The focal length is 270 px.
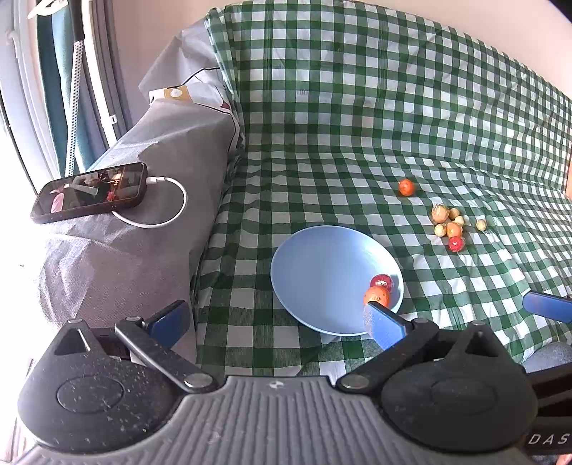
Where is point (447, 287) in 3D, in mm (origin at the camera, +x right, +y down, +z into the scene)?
(276, 80, 369)

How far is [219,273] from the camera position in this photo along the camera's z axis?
37.6 cm

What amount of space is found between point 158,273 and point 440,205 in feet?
1.688

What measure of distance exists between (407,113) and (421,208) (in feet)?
0.967

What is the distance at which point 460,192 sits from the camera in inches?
22.04

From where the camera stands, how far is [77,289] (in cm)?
18.0

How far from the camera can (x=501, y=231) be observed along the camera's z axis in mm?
469

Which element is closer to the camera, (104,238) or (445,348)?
(445,348)

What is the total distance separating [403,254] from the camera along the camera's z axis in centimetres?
42.4

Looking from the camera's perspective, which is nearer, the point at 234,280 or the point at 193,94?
the point at 234,280

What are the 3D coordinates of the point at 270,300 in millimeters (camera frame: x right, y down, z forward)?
(-11, 84, 351)

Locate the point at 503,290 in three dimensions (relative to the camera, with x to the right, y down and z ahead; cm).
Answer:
(42.0, 9.7, 35.8)

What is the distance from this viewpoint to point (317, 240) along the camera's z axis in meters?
0.419

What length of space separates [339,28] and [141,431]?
74.2cm

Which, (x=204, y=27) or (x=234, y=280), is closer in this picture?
(x=234, y=280)

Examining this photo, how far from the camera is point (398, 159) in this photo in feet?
2.092

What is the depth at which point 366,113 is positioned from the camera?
617mm

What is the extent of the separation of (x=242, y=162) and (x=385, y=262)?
394mm

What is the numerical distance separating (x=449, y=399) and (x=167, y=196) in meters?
0.307

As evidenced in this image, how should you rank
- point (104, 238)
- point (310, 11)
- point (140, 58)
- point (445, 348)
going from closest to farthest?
point (445, 348) < point (104, 238) < point (310, 11) < point (140, 58)

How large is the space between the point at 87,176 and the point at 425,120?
77.8 cm

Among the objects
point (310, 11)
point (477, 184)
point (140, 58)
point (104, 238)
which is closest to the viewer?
point (104, 238)

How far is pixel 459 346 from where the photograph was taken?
67mm
